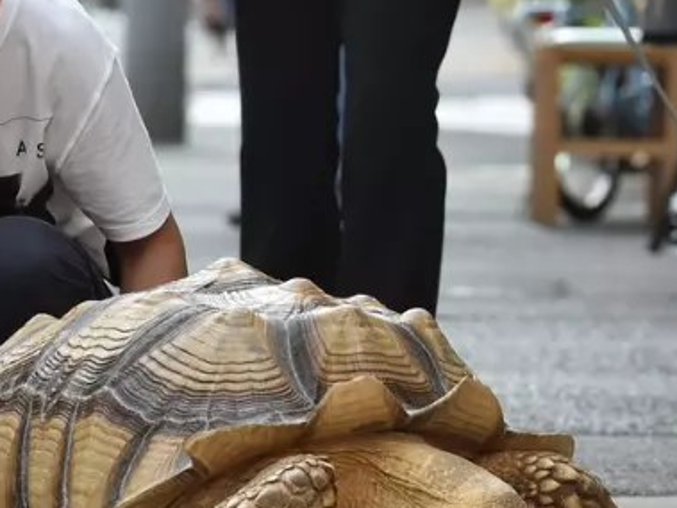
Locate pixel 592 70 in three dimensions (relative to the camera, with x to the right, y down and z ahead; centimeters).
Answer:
(116, -84, 2087)

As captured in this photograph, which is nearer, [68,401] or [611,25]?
[68,401]

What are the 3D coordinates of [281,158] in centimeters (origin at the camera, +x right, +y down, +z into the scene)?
(-11, -18, 859)

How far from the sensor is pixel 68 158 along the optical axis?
24.7 ft

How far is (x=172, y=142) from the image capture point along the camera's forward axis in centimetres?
2742

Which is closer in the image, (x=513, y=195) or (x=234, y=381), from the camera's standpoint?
(x=234, y=381)

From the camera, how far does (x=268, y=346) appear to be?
6.35m

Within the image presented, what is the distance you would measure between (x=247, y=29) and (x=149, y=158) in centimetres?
97

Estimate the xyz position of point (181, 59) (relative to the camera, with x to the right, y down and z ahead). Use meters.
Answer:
(-0.95, -1.17, 27.47)

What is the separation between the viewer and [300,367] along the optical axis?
6.31 meters

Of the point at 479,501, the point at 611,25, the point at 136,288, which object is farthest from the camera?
the point at 611,25

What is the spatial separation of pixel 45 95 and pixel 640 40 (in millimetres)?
8015

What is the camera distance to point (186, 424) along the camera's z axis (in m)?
6.25

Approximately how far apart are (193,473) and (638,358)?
22.4 ft

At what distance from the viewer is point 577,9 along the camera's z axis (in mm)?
22027

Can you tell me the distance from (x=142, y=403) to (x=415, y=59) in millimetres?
2115

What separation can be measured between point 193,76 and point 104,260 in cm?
3267

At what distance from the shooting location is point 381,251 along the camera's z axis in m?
8.38

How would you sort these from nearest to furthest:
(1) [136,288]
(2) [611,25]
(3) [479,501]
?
(3) [479,501]
(1) [136,288]
(2) [611,25]

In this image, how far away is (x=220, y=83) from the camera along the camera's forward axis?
38875 mm

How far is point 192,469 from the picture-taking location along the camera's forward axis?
242 inches

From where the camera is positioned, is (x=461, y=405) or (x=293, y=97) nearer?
(x=461, y=405)

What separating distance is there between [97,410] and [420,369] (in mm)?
460
